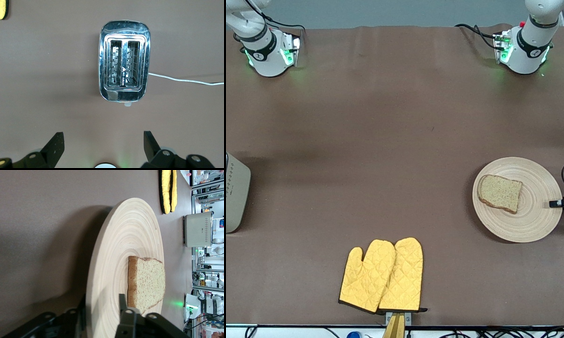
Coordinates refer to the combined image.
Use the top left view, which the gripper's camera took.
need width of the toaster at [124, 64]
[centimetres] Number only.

15.4

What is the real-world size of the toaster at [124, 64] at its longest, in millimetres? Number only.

244

